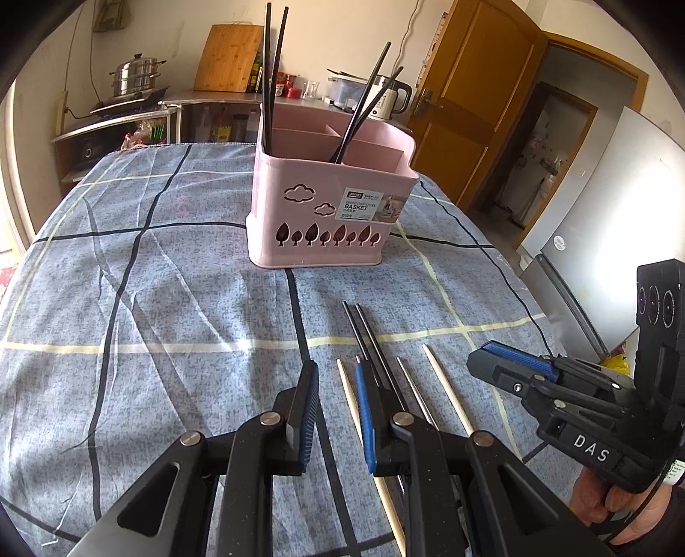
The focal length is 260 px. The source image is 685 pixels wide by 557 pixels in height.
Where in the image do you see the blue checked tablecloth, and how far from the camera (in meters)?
(150,300), 0.180 meters

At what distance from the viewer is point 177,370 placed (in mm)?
154

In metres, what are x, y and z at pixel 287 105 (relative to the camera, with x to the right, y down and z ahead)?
(-0.051, -0.193, 0.205)

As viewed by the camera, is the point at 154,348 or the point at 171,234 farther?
the point at 171,234

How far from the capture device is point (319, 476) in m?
0.14

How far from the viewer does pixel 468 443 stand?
0.07 m

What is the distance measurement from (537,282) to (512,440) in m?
0.88

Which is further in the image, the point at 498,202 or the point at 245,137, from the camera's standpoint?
the point at 498,202

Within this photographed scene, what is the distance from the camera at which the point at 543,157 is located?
7.870ft

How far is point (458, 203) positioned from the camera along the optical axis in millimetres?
1696

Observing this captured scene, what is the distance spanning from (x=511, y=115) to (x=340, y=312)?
1911 mm

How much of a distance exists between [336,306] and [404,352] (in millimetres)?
73

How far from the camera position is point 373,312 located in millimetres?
243

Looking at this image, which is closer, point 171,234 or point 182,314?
point 182,314

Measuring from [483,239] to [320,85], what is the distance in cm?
137.6

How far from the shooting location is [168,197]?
0.27m

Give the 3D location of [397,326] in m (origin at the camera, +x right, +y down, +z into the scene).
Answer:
(0.054, 0.025, 0.240)

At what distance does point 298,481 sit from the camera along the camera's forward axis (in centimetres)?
13.4
